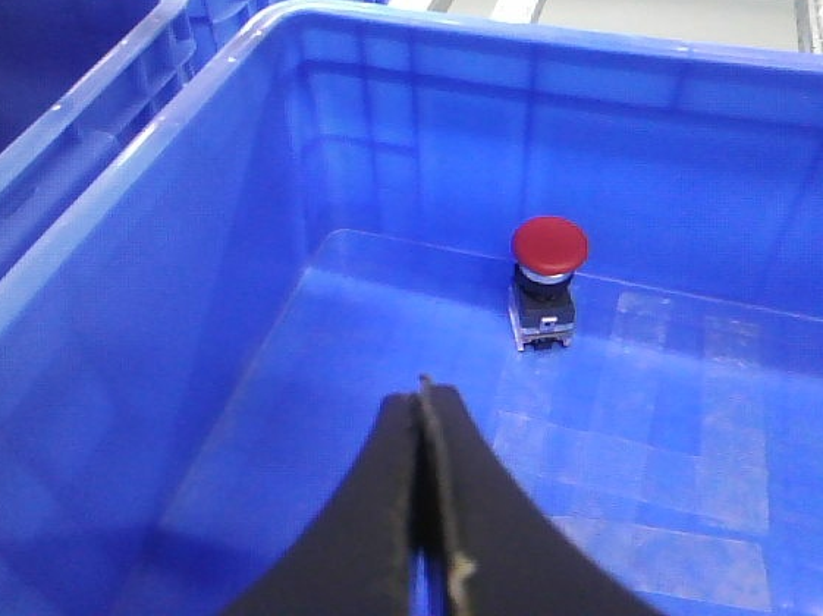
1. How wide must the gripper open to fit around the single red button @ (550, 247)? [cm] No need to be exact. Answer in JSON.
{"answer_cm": 4}
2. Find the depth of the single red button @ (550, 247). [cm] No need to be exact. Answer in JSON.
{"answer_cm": 35}
